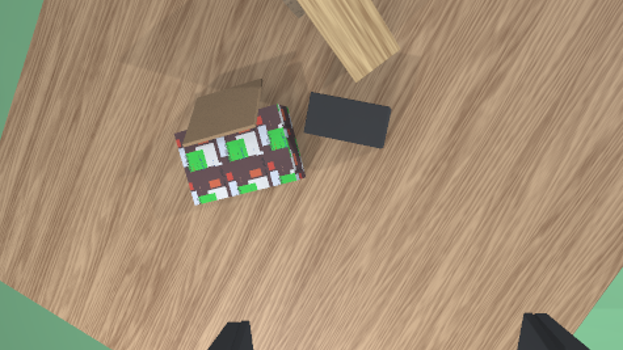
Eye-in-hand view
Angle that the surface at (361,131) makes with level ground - 0°
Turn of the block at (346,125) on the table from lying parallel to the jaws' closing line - 13°
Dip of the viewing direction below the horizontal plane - 74°
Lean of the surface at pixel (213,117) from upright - 44°
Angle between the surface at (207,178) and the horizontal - 0°
